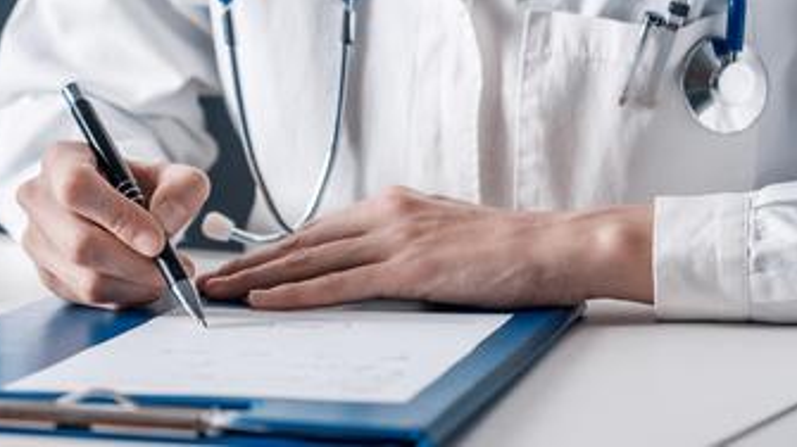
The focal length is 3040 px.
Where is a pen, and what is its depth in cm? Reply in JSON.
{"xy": [132, 193], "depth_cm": 144.4}
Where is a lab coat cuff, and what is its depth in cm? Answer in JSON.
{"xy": [703, 257], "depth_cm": 142.0}
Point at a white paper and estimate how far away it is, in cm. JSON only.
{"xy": [274, 355], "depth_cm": 129.3}
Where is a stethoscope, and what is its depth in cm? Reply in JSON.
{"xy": [707, 60], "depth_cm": 159.3}
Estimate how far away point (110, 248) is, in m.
1.409
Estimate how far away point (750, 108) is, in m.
1.584
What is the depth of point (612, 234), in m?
1.429
